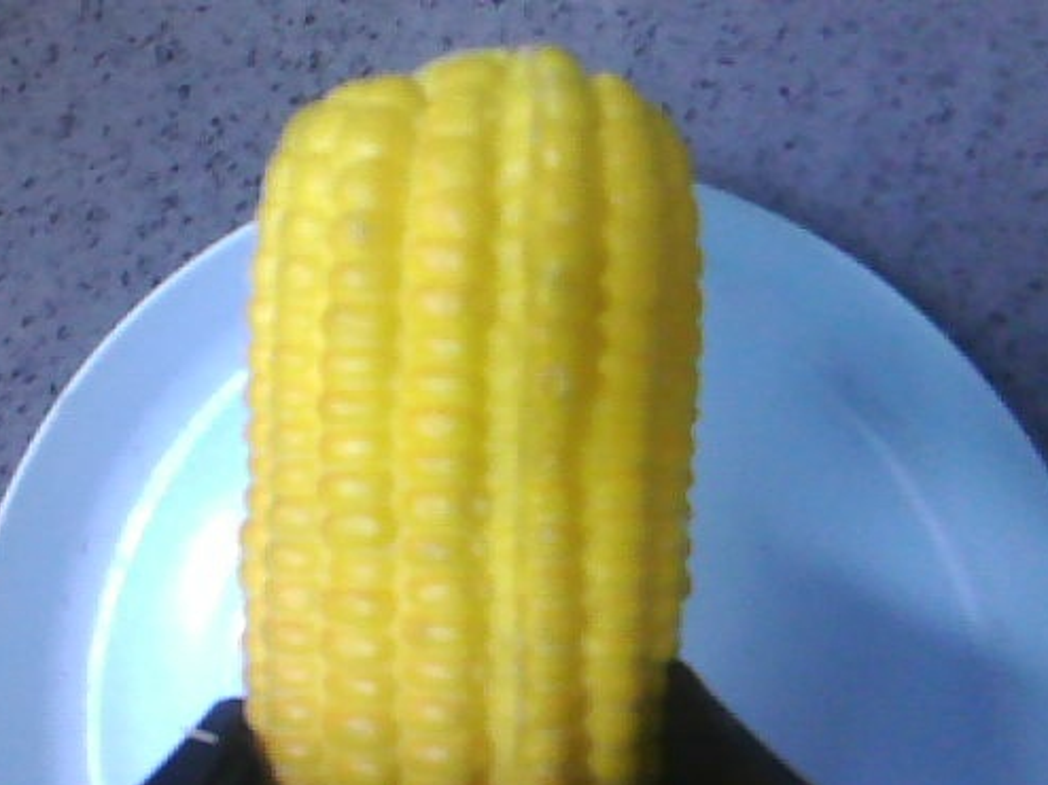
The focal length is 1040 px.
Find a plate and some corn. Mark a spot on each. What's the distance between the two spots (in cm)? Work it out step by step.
Plate: at (900, 616), depth ~ 16.7 cm
Corn: at (476, 306), depth ~ 8.9 cm
Difference in the image plane ~ 7.9 cm
Depth difference = 16.7 - 8.9 = 7.8 cm
Total distance = sqrt(difference in the image plane**2 + depth difference**2) = sqrt(7.9**2 + 7.8**2) = 11.1 cm
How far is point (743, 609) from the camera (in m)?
0.174
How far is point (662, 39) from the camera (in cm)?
18.7
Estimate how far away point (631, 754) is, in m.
0.093
